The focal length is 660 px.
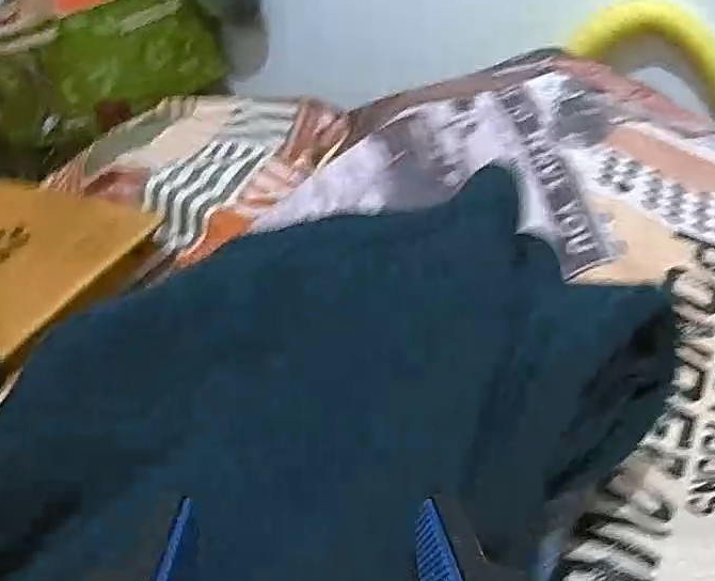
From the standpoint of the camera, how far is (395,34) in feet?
4.510

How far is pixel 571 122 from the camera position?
482 mm

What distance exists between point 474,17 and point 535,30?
0.425 feet

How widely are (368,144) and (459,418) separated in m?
0.416

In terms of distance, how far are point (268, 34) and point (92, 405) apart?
1484 millimetres

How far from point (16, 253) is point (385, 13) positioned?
3.283ft

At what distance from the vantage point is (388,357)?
19.0cm

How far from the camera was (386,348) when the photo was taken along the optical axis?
19.3 cm

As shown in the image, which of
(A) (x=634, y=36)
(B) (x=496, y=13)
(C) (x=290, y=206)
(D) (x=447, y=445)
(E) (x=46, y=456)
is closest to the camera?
(D) (x=447, y=445)

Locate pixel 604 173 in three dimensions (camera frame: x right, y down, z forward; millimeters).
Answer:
(175, -85, 441)

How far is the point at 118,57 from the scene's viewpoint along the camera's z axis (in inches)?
51.44

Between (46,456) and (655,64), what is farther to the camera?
(655,64)

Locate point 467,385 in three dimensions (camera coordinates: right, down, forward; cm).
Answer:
(3.0, 2.5, 17.7)

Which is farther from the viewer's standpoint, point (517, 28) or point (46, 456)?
point (517, 28)

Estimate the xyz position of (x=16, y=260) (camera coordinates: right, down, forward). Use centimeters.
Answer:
(-35.8, -3.8, 63.2)

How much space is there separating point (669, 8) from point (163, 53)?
108.2 centimetres

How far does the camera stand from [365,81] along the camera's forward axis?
58.40 inches

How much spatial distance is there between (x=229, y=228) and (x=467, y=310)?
1.915 ft

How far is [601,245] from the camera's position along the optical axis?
40.1 centimetres

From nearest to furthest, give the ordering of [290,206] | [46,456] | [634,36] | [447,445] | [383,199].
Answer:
1. [447,445]
2. [46,456]
3. [383,199]
4. [290,206]
5. [634,36]

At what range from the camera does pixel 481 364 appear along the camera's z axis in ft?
0.595

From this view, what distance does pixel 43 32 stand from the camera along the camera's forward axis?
4.001 feet

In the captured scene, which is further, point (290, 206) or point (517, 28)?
point (517, 28)
